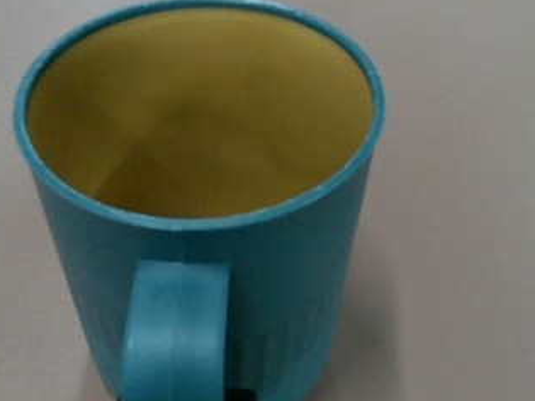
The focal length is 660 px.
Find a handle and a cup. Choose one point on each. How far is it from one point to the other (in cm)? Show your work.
Handle: at (175, 332), depth ≈ 11.9 cm
Cup: at (197, 133), depth ≈ 19.5 cm
Offset across the image ≈ 4.1 cm
Depth offset = 19.5 − 11.9 = 7.6 cm
Total distance = √(offset across the image² + depth offset²) = √(4.1² + 7.6²) = 8.6 cm
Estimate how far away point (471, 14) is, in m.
0.41
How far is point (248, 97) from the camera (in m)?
0.19
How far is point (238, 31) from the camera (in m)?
0.18
